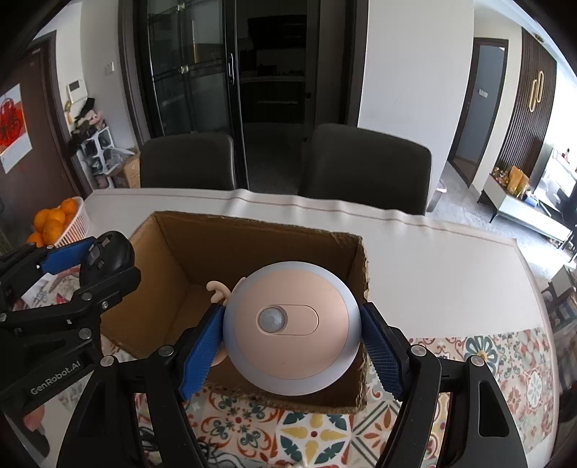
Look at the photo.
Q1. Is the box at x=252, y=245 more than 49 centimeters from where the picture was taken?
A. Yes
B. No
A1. B.

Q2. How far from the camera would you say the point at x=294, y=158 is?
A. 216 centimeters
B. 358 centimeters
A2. A.

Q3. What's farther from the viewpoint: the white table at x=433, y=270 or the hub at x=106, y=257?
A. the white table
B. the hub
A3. A.

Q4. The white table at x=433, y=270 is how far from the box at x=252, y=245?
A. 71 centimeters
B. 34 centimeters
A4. B.

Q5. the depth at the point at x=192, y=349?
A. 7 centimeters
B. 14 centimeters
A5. A.

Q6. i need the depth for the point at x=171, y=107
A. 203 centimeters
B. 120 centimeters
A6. B.

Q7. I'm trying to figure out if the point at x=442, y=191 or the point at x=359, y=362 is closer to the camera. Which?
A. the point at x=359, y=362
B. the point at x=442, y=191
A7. A.

